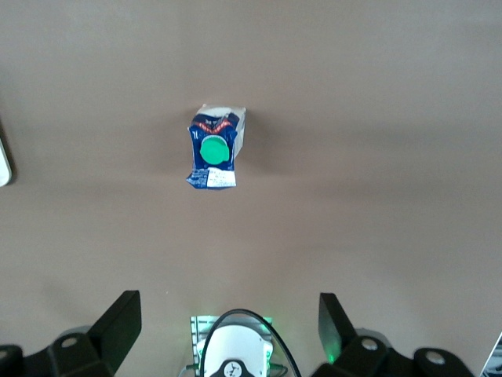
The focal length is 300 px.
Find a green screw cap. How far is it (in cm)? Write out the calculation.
Position in the image: (215, 152)
Edge pixels: (214, 135), (214, 164)
Span in pixels = 164 - 135 = 29 px
True span ~ 3.4 cm
Distance = focal length * true span / span in pixels = 300 * 3.4 / 29 = 35.2 cm
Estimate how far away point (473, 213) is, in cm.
61.5
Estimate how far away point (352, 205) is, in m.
0.607
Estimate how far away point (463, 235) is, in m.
0.635
